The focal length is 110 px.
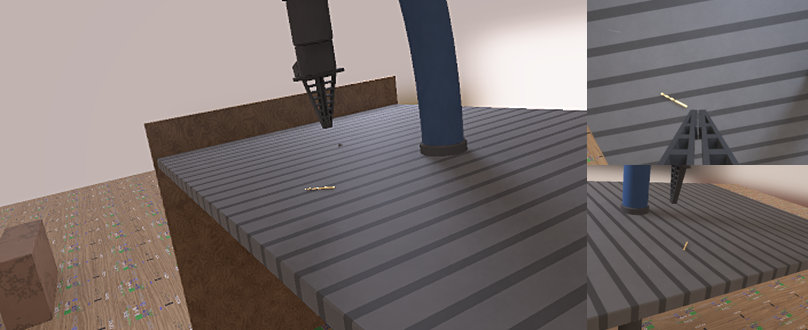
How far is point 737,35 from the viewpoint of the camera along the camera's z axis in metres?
0.178

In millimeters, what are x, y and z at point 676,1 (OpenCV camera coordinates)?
(-30, -116, 162)

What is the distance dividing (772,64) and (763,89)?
0.046 metres

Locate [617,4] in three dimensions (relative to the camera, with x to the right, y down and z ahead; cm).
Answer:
(-11.2, -11.0, 16.0)

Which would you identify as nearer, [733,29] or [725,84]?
[733,29]

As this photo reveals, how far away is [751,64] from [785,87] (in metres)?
0.081

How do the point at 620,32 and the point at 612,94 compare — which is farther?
the point at 612,94

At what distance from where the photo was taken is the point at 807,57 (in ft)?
0.629

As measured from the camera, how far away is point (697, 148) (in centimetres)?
23.6

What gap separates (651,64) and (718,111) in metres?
0.144

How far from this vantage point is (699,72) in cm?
19.2

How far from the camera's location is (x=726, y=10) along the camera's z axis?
16.7cm

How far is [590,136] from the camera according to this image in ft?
3.649

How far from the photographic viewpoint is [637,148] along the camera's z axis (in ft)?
0.753

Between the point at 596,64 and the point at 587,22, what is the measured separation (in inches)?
2.41

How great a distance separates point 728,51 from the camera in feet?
0.602

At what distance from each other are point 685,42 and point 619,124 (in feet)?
0.632

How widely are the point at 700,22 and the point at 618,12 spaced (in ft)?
0.390

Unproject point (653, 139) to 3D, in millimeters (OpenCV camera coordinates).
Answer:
(-87, 112, 225)

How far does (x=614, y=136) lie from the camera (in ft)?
0.719
